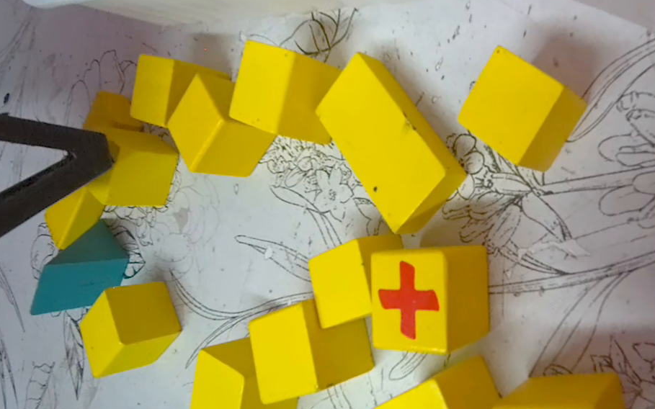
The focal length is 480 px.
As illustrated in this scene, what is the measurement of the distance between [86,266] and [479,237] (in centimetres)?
22.7

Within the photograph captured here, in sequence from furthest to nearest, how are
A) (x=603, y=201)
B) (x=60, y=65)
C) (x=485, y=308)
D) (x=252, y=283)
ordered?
(x=60, y=65) > (x=252, y=283) > (x=485, y=308) > (x=603, y=201)

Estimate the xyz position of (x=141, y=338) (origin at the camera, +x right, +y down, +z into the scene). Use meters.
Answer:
(-0.085, 0.060, 0.270)

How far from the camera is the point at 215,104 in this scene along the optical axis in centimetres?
22.1

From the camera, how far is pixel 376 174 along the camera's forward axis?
178 millimetres

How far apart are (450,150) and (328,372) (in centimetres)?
8.6

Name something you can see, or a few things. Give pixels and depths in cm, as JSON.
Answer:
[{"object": "red-cross cube", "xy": [429, 297], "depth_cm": 14.4}, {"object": "teal wedge", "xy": [81, 268], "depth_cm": 30.6}]

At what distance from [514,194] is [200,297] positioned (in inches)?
7.00

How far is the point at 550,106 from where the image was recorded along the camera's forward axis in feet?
0.404

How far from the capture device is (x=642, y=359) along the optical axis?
12.6cm

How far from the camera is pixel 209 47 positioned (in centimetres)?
27.8

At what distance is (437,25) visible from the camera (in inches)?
7.04

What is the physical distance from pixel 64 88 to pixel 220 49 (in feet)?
0.547

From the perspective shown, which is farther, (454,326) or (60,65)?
(60,65)

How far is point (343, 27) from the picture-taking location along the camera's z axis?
8.37 inches

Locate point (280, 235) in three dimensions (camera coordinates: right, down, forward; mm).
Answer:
(-18, 13, 235)

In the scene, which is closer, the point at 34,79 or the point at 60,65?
the point at 60,65

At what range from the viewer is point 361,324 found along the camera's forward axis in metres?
0.194
